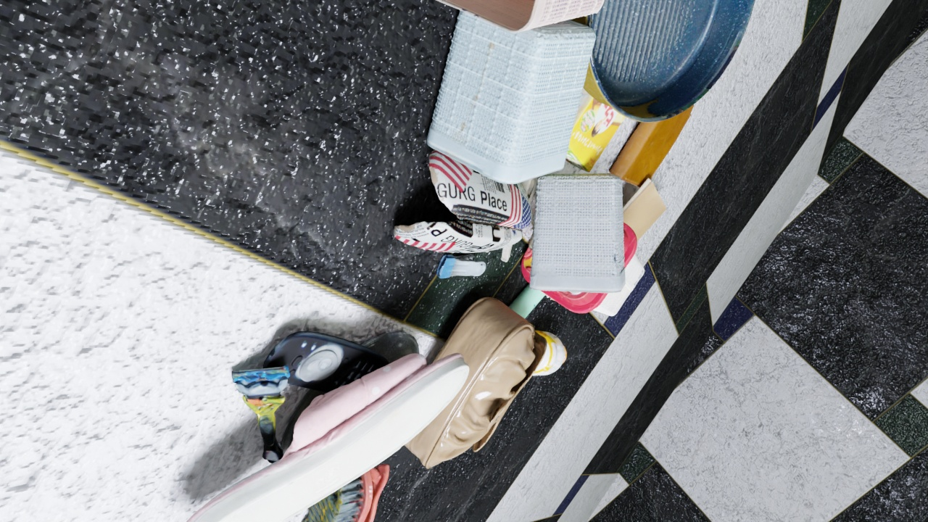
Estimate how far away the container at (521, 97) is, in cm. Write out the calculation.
Edge pixels: (549, 25), (509, 183)
Physical size ≈ 12.6 cm
Size in pixels = sqrt((549 - 509)^2 + (183 - 25)^2) = 163 px
Focal length ≈ 670 px
Depth = focal length * physical size / size in pixels = 670 * 12.6 / 163 = 51.8 cm
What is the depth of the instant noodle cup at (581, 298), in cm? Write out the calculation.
Edge pixels: (521, 271), (637, 241)
Physical size ≈ 14.5 cm
Size in pixels = sqrt((637 - 521)^2 + (271 - 241)^2) = 120 px
Depth = focal length * physical size / size in pixels = 670 * 14.5 / 120 = 81.0 cm
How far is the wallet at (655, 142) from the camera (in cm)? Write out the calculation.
Edge pixels: (688, 109), (639, 185)
Physical size ≈ 12.0 cm
Size in pixels = sqrt((688 - 639)^2 + (185 - 109)^2) = 90 px
Depth = focal length * physical size / size in pixels = 670 * 12.0 / 90 = 89.3 cm
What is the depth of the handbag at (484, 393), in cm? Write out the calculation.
Edge pixels: (520, 315), (421, 463)
Physical size ≈ 20.6 cm
Size in pixels = sqrt((520 - 421)^2 + (463 - 315)^2) = 178 px
Depth = focal length * physical size / size in pixels = 670 * 20.6 / 178 = 77.5 cm
